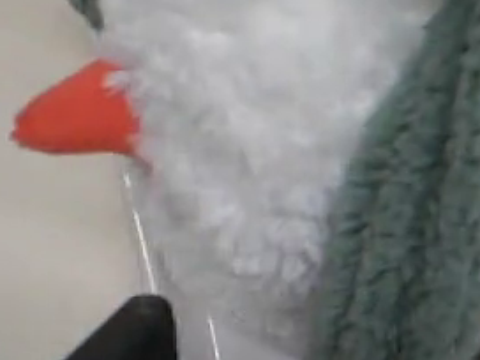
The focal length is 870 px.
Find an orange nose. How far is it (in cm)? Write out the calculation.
Location: (80, 117)
Opposite edges: (27, 105), (132, 108)
Apparent size = sqrt((132 - 27)^2 + (108 - 105)^2) = 105 px
Physical size: about 2.2 cm
Distance = focal length * physical size / apparent size = 870 * 2.2 / 105 = 18.2 cm
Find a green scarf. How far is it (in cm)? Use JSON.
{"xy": [433, 202], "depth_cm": 14.3}
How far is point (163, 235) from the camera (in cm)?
19.8
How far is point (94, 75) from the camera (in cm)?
17.9
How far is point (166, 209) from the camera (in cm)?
18.5
